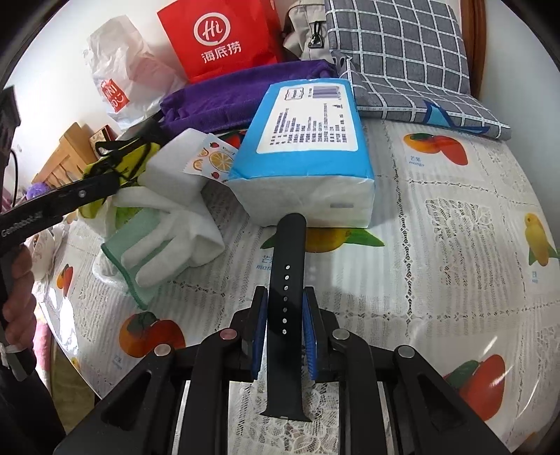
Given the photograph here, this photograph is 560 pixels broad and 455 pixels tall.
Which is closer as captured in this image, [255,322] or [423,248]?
[255,322]

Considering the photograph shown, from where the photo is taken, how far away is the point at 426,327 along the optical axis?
10.6 cm

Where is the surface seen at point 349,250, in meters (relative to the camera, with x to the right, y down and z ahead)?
(0.045, 0.008, 0.145)

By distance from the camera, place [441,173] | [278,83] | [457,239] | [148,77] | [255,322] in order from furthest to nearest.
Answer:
[148,77] > [278,83] > [441,173] > [457,239] > [255,322]

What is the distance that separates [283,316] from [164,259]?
0.095 metres

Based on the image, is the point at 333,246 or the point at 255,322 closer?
the point at 255,322

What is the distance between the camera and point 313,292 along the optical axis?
0.108 m

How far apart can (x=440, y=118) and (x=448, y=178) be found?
0.104 metres

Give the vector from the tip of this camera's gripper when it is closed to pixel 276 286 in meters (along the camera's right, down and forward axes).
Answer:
(-0.006, -0.011, -0.017)

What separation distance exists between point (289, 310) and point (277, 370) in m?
0.036

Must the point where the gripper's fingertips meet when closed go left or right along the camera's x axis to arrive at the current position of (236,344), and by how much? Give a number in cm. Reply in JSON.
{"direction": "left", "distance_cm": 1.9}

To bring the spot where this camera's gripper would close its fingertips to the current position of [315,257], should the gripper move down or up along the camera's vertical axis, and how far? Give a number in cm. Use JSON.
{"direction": "up", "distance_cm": 2.3}

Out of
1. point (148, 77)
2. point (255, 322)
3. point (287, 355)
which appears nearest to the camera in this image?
point (255, 322)

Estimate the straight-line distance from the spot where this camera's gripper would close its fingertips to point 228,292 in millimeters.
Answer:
44

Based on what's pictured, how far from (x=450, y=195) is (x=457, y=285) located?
8.5 centimetres

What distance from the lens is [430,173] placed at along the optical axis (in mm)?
165

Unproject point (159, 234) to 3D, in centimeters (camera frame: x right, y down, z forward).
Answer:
(-9.3, -0.3, 14.0)

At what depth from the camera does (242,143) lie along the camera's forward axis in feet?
0.459

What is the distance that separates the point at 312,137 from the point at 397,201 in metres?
0.088

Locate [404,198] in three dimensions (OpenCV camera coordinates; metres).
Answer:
(0.100, -0.033, 0.157)

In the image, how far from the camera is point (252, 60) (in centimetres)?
33.5

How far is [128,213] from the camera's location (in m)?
0.160

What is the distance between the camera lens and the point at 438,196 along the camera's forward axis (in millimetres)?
151

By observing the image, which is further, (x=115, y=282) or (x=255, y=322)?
(x=115, y=282)

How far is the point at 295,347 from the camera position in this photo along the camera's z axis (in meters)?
0.104

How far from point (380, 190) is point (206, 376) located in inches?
6.88

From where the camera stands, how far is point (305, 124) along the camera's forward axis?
0.135 meters
